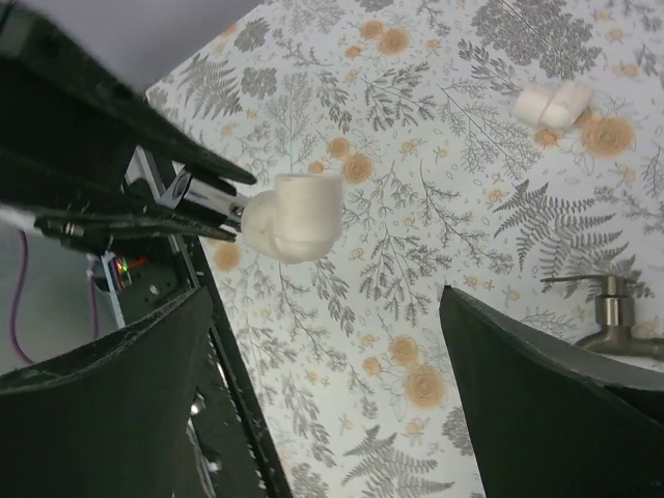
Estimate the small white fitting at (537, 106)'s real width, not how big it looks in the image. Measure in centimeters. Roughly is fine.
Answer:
Probably around 4 centimeters.
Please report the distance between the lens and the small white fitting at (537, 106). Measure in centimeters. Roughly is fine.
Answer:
Somewhere near 41 centimeters.
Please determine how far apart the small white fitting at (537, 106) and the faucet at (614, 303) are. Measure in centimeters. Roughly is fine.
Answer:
The distance is about 20 centimeters.
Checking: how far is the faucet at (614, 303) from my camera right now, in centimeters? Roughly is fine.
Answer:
I'd say 35 centimeters.
